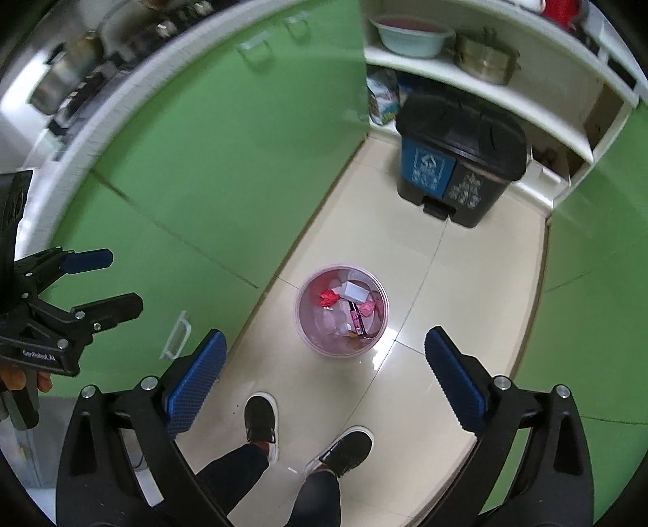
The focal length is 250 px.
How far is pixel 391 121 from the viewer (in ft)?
3.11

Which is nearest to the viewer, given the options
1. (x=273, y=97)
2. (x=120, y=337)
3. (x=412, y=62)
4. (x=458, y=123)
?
(x=120, y=337)

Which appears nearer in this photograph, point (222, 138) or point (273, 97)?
point (222, 138)

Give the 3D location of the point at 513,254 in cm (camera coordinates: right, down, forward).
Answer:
(73.9, -3.2, 76.5)

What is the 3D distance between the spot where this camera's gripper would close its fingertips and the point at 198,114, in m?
0.39

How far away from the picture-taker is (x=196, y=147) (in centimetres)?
35.1

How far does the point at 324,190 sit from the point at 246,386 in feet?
2.50

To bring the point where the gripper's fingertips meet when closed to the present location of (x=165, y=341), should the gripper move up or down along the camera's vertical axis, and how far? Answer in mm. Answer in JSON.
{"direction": "down", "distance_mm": 144}

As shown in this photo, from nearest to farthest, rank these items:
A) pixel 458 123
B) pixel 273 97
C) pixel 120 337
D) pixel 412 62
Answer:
pixel 120 337 → pixel 273 97 → pixel 458 123 → pixel 412 62

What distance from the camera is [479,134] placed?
1.760 feet

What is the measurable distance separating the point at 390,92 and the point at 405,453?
1333mm

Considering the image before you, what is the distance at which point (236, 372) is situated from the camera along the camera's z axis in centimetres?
79.7

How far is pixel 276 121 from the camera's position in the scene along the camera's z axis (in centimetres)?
49.2

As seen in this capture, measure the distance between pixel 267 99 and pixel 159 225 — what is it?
32.8 cm

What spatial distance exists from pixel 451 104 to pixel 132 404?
2.950 feet

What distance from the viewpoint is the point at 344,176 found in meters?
1.00

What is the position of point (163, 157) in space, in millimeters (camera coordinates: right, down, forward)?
(-247, -162, 301)

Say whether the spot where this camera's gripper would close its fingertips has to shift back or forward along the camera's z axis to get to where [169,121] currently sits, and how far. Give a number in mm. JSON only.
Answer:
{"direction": "forward", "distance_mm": 146}

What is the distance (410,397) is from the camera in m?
0.68

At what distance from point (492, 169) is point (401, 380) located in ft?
2.22

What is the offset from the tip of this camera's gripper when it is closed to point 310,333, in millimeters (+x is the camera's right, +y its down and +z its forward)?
(-33, 134, 459)

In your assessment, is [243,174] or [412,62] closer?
[243,174]

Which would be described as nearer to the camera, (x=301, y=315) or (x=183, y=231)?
(x=183, y=231)

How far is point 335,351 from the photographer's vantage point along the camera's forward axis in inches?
21.36

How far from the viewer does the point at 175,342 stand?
1.646 ft

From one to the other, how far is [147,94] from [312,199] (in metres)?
0.66

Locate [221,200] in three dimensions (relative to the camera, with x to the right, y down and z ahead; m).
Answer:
(-0.209, -0.127, 0.471)
